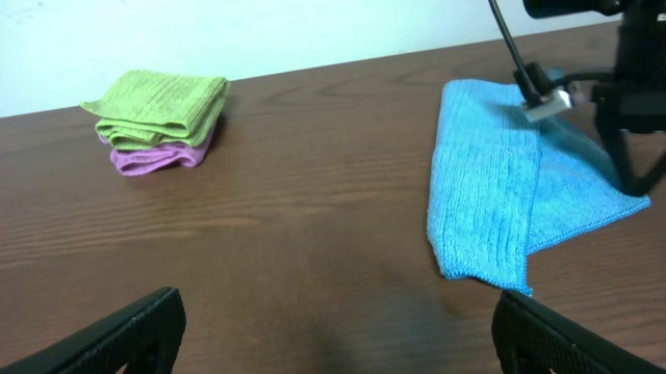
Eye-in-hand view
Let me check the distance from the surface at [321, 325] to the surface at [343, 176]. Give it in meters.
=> approximately 0.167m
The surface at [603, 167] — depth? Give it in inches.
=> approximately 12.7in
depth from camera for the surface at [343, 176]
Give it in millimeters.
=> approximately 365mm
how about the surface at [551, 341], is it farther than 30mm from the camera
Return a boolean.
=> true
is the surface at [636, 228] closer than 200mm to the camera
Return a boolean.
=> false
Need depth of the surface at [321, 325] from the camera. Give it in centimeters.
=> approximately 24.3cm
